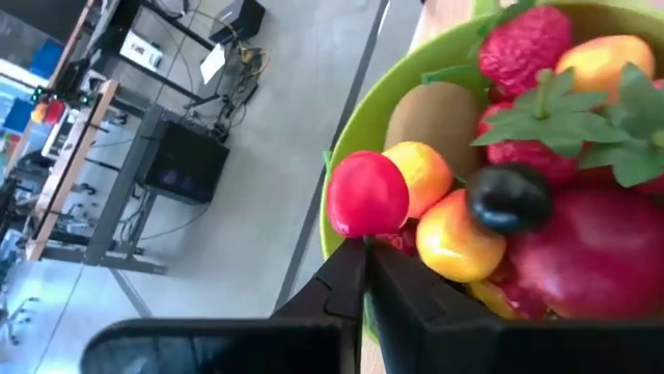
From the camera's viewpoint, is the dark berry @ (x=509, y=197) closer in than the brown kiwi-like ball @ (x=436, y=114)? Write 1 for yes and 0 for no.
1
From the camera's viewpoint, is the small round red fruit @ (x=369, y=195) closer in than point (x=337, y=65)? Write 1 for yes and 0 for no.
1
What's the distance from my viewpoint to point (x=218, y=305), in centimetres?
211.2 centimetres
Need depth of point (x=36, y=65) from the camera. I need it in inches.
134.0 inches
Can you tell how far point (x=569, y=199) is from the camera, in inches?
3.9 inches
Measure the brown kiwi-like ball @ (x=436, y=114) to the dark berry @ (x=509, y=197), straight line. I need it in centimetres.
6.5 centimetres
